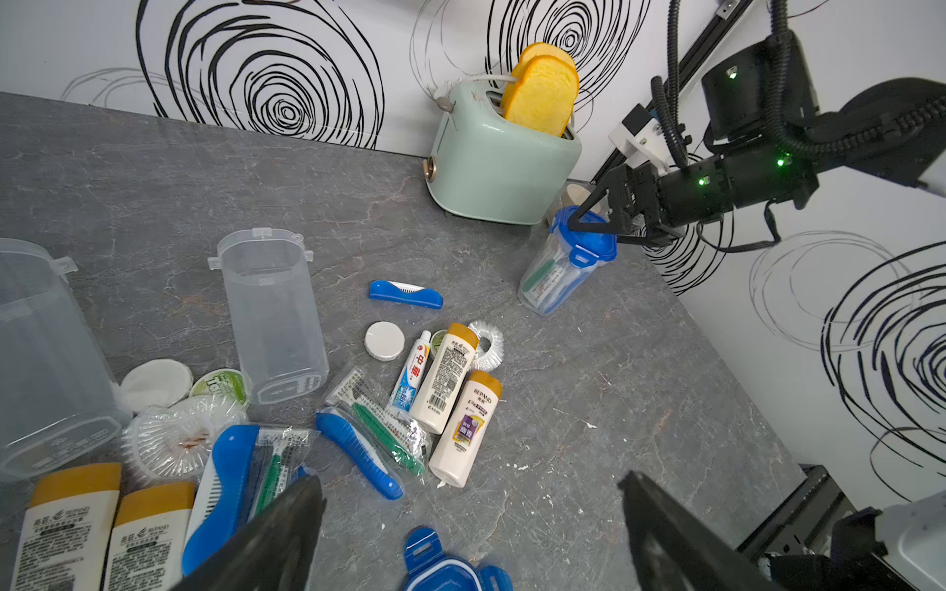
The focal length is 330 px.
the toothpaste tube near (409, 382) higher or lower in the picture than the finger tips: Higher
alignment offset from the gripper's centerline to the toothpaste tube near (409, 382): Left by 67 mm and down by 155 mm
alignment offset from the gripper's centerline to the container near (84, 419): Left by 255 mm and down by 76 mm
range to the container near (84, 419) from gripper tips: 283 mm
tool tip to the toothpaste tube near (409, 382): 281 mm
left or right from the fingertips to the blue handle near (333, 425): Left
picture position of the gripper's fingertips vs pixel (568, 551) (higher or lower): Higher
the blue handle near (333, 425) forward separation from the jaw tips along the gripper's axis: 162 mm
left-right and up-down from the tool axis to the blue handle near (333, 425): Left by 127 mm and down by 149 mm
